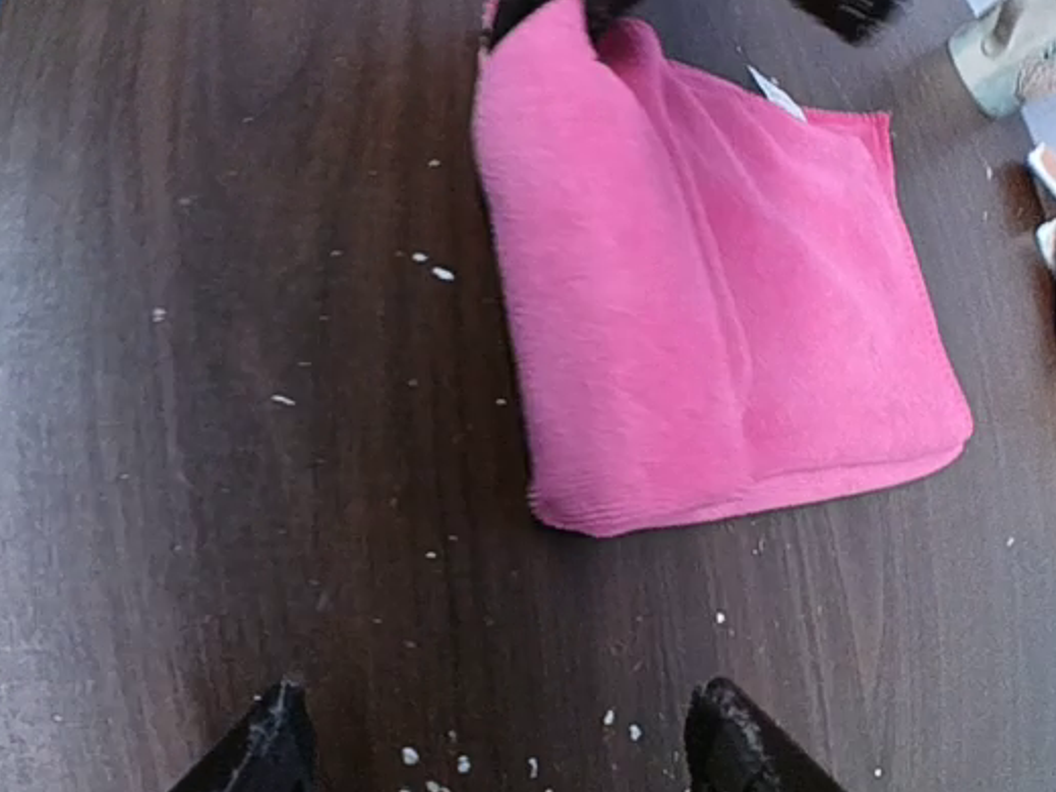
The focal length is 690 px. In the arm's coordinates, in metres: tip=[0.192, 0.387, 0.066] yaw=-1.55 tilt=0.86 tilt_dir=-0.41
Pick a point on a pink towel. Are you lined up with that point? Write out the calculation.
Pink towel: pixel (652, 349)
Spot straight below the gripper: (392, 678)
Offset right in the picture: about 0.037 m
Offset up in the picture: about 0.066 m
Picture right, in the arm's axes = (cos(yaw), sin(yaw)) = (cos(-1.55), sin(-1.55)) = (0.021, -1.000)
Picture up, in the arm's axes = (-sin(yaw), cos(yaw)) = (1.000, 0.021)
Move = offset right * picture right + offset up * picture up = 0.037 * (0.021, -1.000) + 0.066 * (1.000, 0.021) = (0.067, -0.036) m
New position = tip + move = (0.192, 0.387) + (0.067, -0.036) = (0.259, 0.351) m
Distance to move = sqrt(0.067^2 + (-0.036)^2) = 0.076 m
Lined up (within 0.02 m)? 0.076 >= 0.02, so no
